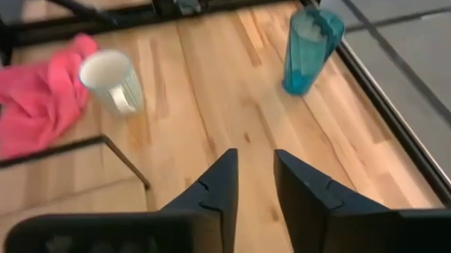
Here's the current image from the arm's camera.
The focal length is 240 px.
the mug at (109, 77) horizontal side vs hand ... left
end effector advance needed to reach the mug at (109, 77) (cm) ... 32.3
